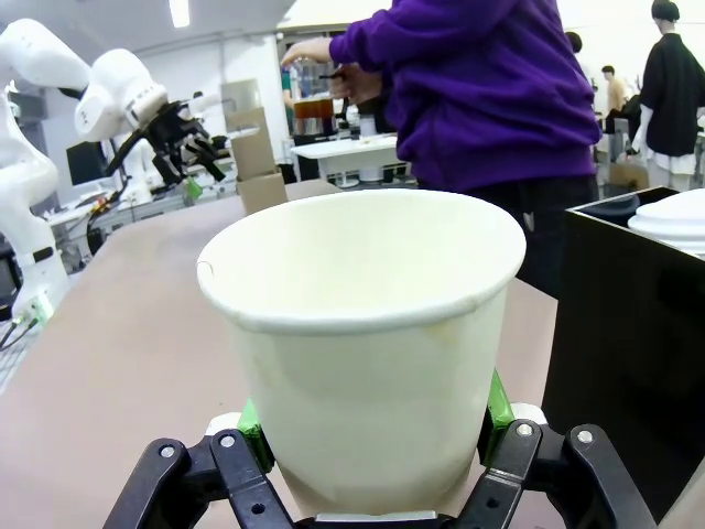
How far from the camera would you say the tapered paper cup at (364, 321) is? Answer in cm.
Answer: 6.5 cm
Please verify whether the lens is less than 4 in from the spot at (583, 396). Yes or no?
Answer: no
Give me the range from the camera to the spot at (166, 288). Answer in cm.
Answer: 53.0 cm
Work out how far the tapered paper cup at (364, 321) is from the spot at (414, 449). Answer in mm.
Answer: 39 mm
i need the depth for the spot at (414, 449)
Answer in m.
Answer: 0.084 m
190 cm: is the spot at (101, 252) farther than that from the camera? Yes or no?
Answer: no
